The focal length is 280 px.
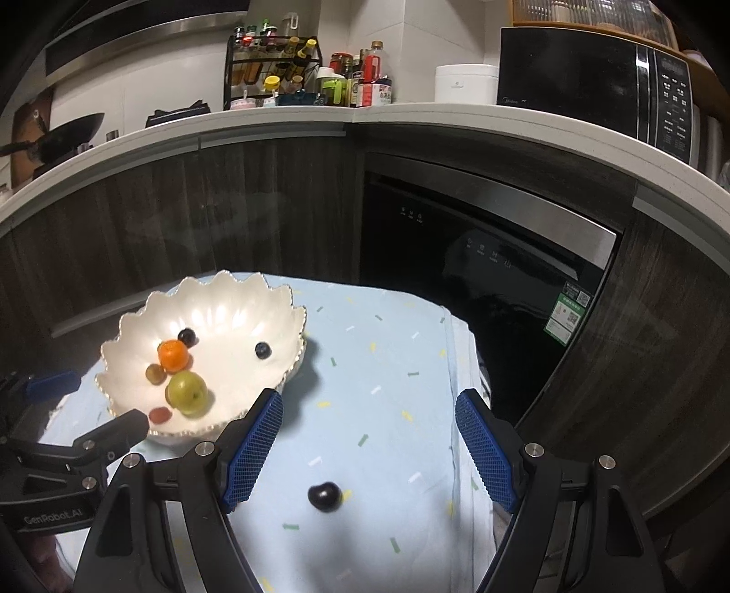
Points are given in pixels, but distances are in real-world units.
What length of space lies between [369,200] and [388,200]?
3.30 inches

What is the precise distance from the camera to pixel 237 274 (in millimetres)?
526

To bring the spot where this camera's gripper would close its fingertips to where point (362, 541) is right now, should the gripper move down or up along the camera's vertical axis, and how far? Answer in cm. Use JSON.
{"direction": "down", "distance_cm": 15.2}

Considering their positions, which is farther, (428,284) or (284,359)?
(428,284)

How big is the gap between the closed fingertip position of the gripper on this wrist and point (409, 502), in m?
0.157

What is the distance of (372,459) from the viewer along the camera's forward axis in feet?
0.811

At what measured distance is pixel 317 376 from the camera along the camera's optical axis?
0.333 meters

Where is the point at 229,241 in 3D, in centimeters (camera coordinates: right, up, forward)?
(-33.7, 17.8, 61.2)

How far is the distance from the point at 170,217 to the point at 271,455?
56.3 centimetres

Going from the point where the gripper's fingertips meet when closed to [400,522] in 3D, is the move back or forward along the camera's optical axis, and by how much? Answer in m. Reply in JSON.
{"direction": "forward", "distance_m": 0.063}

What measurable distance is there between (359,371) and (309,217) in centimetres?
49.5

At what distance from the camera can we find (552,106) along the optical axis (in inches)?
13.27

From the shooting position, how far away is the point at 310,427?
0.274m

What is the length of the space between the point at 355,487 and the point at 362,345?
0.196 meters

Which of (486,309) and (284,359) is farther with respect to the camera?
(486,309)

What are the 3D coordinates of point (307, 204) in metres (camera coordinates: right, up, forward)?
(-0.153, 0.281, 0.666)

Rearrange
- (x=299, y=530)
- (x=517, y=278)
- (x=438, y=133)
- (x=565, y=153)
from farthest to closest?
(x=438, y=133)
(x=517, y=278)
(x=565, y=153)
(x=299, y=530)

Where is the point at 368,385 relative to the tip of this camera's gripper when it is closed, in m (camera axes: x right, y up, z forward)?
(0.000, -0.047, 0.195)

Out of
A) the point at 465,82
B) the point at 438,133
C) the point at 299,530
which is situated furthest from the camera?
the point at 465,82

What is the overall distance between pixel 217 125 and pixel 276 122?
13.2 cm

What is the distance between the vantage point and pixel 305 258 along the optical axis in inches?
29.61

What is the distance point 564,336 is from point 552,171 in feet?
0.731

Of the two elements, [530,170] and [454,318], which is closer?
[530,170]

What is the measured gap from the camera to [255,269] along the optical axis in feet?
2.265

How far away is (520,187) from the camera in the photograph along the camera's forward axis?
32.2cm

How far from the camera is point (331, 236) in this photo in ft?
2.487

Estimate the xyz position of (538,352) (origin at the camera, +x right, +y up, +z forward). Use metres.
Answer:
(0.260, -0.058, 0.370)
